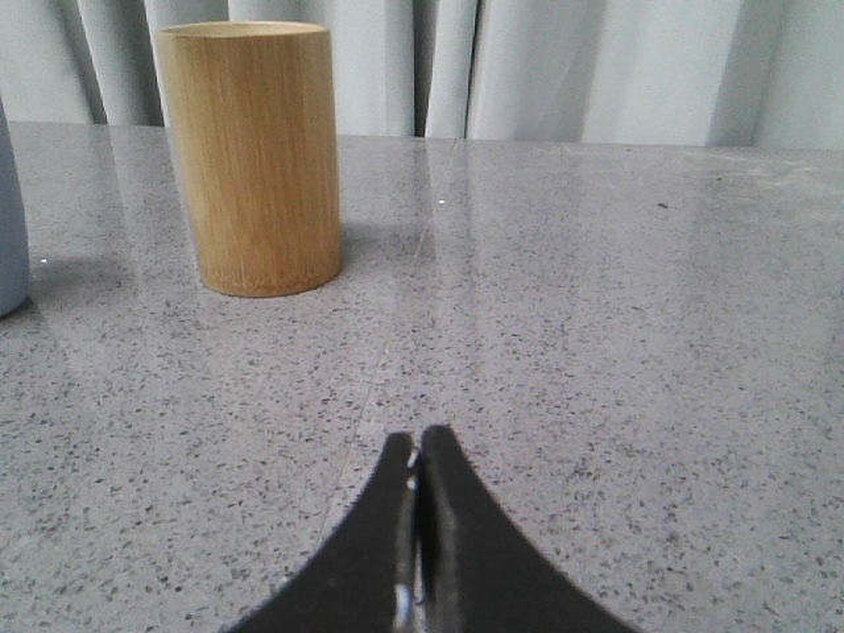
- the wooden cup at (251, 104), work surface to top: 0.126 m
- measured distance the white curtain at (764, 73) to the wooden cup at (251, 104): 0.546 m
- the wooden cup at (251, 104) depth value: 0.293 m
